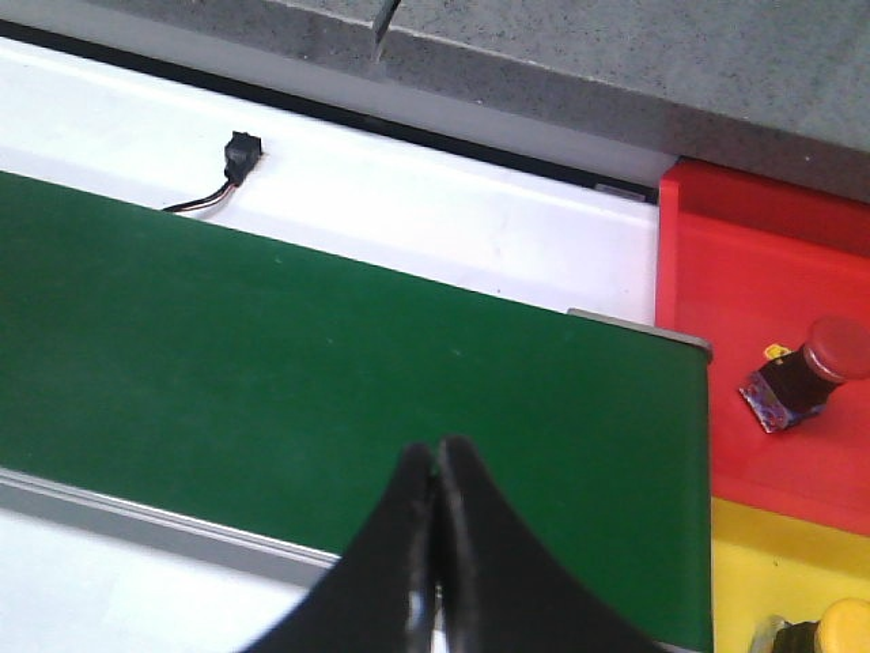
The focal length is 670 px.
<question>Find the left/right offset of the red button at pixel <838, 343> relative to the tips of the gripper.
1) 21 cm right 2) 21 cm left</question>
<answer>1</answer>
<question>What is the remaining forward travel for the fingers to reach the red tray at pixel <763, 257>?
1) 83 cm 2) 123 cm 3) 56 cm 4) 37 cm</question>
<answer>4</answer>
<question>How far do I need to slide sideways to line up with the small black connector at pixel <242, 150>?
1) 14 cm right 2) 14 cm left</question>
<answer>2</answer>
<question>Should the TCP slide left or right to align with the yellow button at pixel <844, 626>?
1) left 2) right</question>
<answer>2</answer>
